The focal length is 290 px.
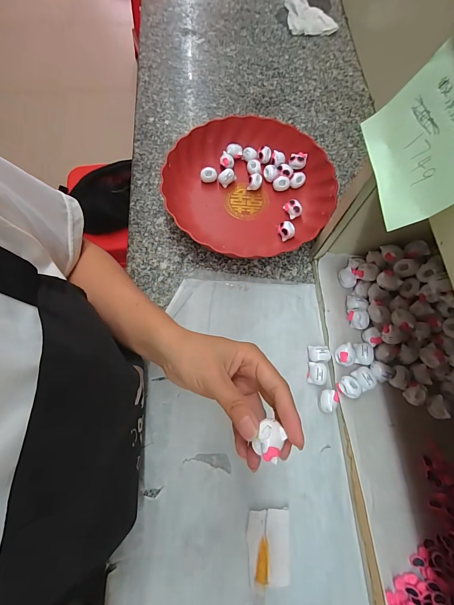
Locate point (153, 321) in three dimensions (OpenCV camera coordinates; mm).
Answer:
(-68, 17, 267)

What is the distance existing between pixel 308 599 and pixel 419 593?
101 mm

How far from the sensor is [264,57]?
59.0 cm

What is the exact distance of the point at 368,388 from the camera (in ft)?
1.112

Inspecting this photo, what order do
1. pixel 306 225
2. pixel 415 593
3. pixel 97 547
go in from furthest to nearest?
pixel 306 225, pixel 415 593, pixel 97 547

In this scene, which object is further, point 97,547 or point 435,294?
point 435,294

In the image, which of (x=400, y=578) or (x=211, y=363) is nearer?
(x=211, y=363)

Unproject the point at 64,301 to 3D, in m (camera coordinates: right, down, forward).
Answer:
(-0.127, -0.001, 0.222)

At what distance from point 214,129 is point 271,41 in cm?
33.4

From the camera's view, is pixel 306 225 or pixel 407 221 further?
pixel 306 225

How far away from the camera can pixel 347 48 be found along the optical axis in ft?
1.999

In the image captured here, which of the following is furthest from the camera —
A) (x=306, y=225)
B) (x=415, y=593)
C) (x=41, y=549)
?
(x=306, y=225)

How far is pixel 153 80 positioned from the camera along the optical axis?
558 mm

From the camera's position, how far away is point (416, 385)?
34.4cm

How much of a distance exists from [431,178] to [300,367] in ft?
0.804

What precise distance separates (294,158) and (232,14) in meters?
0.480

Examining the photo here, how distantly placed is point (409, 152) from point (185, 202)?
0.315m

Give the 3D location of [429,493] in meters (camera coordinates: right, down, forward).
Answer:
(0.208, 0.198, 0.319)

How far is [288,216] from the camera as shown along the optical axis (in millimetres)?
448

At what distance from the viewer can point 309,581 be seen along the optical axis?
299 millimetres

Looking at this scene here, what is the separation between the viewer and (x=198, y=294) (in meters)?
0.399

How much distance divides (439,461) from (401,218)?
0.286m

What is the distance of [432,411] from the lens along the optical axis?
1.124 feet
